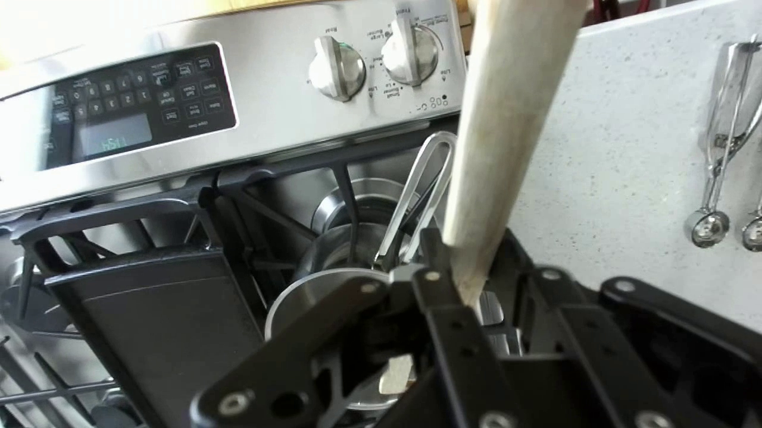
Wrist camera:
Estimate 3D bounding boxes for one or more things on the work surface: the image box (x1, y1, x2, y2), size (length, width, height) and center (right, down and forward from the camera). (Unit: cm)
- metal cookie scoop: [685, 35, 760, 248]; [19.5, 5.2, 3.0]; [33.7, -6.2, 42.0] cm

